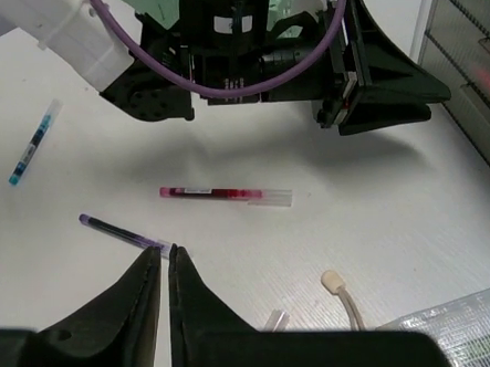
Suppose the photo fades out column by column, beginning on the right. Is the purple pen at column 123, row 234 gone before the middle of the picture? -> No
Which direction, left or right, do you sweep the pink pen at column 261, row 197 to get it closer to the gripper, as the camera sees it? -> Left
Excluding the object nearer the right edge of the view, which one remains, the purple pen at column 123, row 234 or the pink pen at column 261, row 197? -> The purple pen
